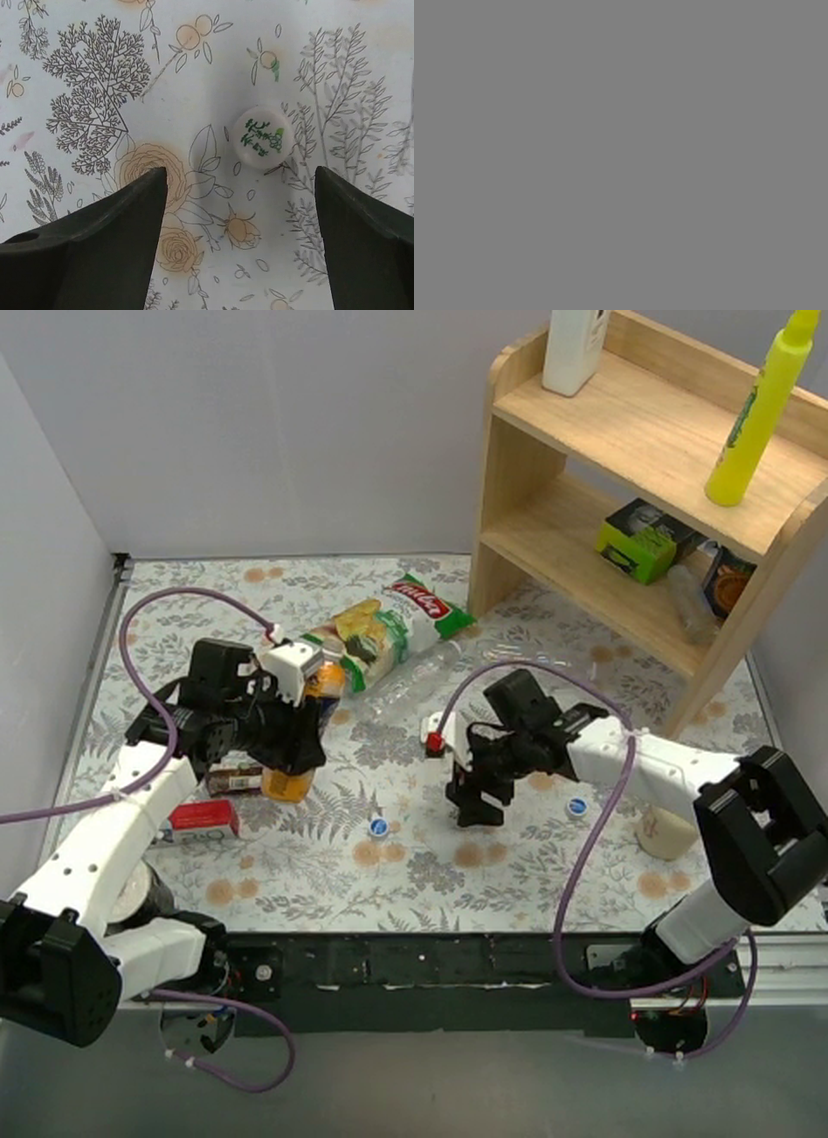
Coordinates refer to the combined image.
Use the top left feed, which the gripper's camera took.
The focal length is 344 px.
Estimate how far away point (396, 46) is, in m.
0.159
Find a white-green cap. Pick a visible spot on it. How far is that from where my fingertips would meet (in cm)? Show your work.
Where the fingertips would meet: at (239, 175), depth ≈ 14.9 cm
White-green cap: at (260, 139), depth ≈ 17.1 cm
Forward = object depth − fingertip depth = 17.1 − 14.9 = 2.2 cm
Right of the fingertips ≈ 1.0 cm
Down from the fingertips ≈ -1.5 cm
Straight-line distance = √(forward² + right² + down²) = √(2.2² + 1.0² + (-1.5)²) = 2.8 cm
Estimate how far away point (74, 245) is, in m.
0.069
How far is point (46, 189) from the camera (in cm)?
19.5
